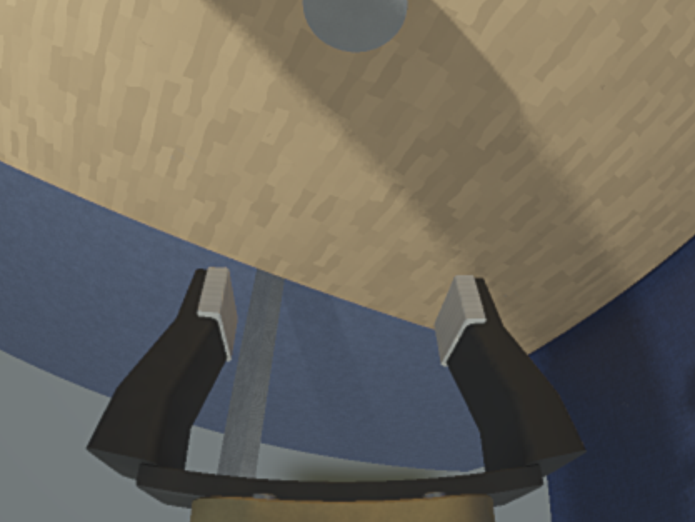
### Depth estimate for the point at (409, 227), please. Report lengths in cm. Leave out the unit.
35.6

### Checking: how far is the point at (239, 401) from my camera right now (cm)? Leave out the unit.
115.4

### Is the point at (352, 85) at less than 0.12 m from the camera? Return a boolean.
false

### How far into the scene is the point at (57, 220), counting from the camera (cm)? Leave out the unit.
165.5

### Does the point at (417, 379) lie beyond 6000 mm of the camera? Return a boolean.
false

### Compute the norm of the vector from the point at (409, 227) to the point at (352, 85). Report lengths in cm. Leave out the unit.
14.0

